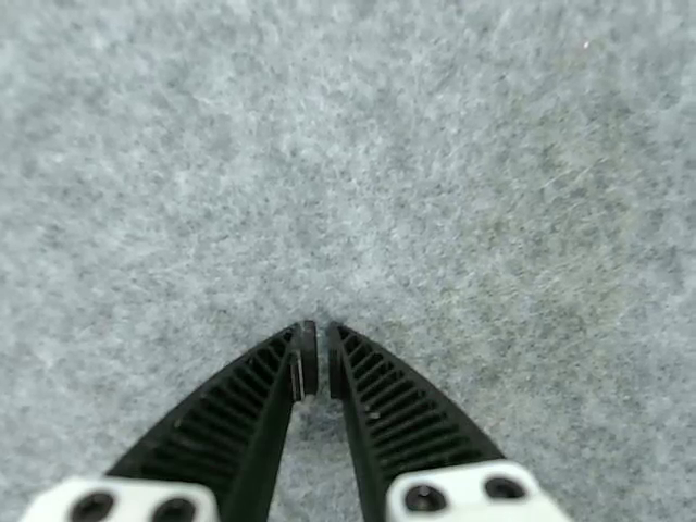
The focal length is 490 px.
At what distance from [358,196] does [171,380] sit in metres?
0.064

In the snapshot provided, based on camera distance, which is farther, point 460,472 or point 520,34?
point 520,34

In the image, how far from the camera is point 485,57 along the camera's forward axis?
11.3 cm

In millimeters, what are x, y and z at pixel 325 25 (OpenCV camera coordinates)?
(-2, -50, 108)

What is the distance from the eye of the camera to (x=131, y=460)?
79mm

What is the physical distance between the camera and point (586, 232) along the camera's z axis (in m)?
0.125

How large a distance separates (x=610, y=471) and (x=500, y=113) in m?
0.109

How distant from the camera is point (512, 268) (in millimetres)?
125

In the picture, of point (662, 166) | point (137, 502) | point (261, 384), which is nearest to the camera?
point (137, 502)

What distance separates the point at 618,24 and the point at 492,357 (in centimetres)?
8.5

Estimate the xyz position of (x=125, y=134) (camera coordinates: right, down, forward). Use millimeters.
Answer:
(-46, -26, 108)

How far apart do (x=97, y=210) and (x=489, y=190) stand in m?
0.091

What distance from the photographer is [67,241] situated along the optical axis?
0.112m

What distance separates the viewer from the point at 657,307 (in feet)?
0.437

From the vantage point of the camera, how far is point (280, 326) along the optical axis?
123 millimetres

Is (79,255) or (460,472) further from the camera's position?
(79,255)

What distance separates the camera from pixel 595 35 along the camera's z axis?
115 mm

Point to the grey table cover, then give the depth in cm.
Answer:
(348, 163), 11.5 cm
